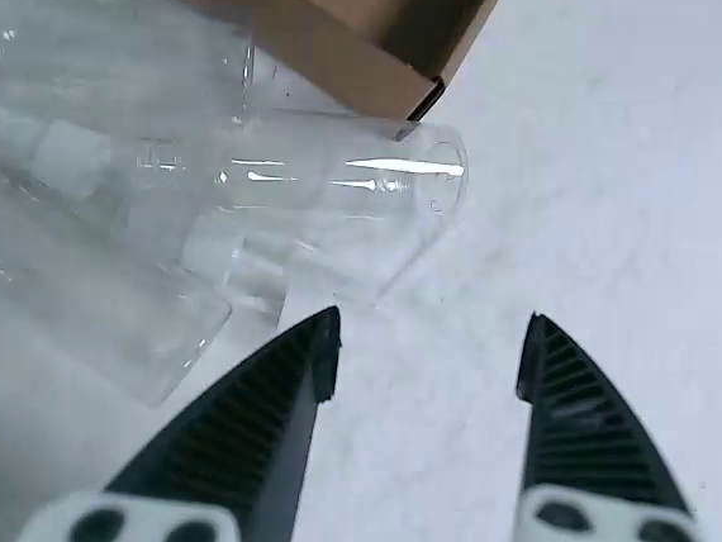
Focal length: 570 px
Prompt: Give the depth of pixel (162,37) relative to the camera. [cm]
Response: Approx. 23.3 cm.

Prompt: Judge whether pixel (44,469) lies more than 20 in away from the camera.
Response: No.

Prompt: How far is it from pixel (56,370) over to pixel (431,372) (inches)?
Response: Approx. 5.5 in.

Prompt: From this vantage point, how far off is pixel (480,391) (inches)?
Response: Approx. 9.5 in.

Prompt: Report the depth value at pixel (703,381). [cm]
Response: Approx. 26.7 cm.

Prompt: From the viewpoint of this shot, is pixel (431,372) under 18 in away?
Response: Yes.

